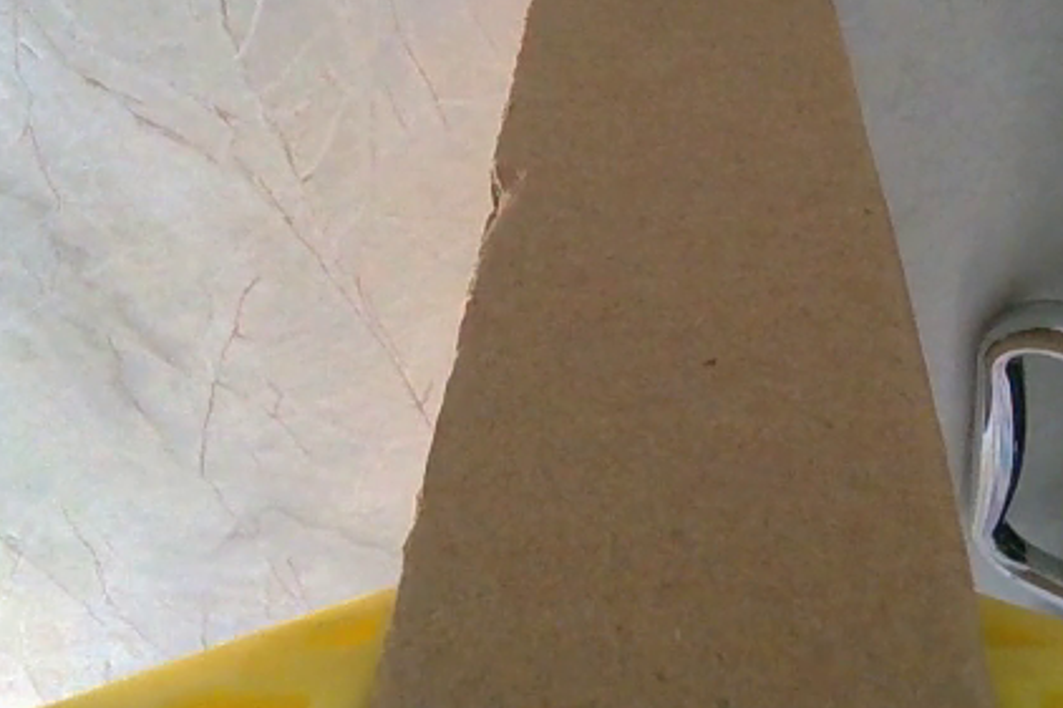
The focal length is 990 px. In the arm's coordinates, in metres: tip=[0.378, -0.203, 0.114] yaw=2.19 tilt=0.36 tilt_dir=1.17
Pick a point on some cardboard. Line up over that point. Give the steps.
Cardboard: pixel (686, 633)
Where the gripper would land: (552, 88)
Offset right in the picture ≈ -0.001 m
Offset up in the picture ≈ 0.026 m (measured parallel to the ground, though from here the point appears below the landing spot)
Picture right, in the arm's axes = (cos(yaw), sin(yaw)) = (cos(2.19), sin(2.19)) = (-0.580, 0.814)
Picture up, in the arm's axes = (-sin(yaw), cos(yaw)) = (-0.814, -0.580)
Move = offset right × picture right + offset up × picture up = -0.001 × (-0.580, 0.814) + 0.026 × (-0.814, -0.580) = (-0.021, -0.016) m
Target = tip + move = (0.378, -0.203) + (-0.021, -0.016) = (0.357, -0.219) m
Distance to move = √((-0.021)² + (-0.016)²) = 0.026 m
Lined up before moving (within 0.02 m)? 0.026 ≥ 0.02, so no
